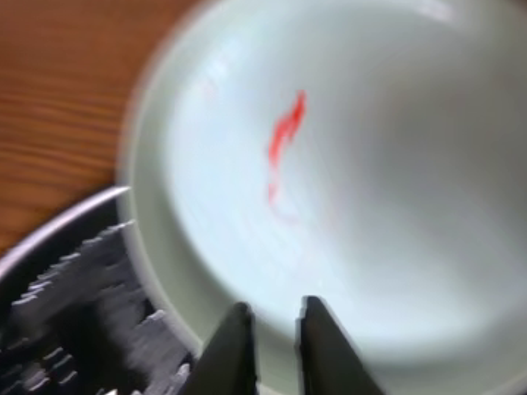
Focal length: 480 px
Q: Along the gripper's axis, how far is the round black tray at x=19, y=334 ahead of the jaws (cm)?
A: about 9.5 centimetres
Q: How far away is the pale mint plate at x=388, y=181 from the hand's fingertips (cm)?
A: about 11.7 centimetres
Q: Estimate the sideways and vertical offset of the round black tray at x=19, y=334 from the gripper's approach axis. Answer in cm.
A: left: 11.5 centimetres, down: 9.3 centimetres
